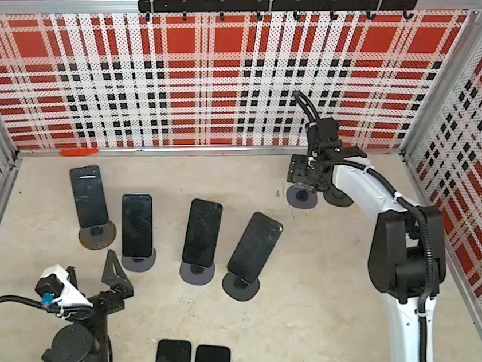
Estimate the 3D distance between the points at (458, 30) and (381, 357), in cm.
76.2
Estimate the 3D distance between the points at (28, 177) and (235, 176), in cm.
58.5
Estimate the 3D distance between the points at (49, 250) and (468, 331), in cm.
98.1
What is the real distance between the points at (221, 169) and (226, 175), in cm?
4.4
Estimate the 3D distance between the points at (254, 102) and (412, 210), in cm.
62.7
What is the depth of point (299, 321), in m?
0.912
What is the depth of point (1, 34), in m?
0.983
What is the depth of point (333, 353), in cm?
87.3
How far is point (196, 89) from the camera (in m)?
1.131
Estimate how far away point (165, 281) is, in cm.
97.9
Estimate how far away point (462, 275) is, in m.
1.030
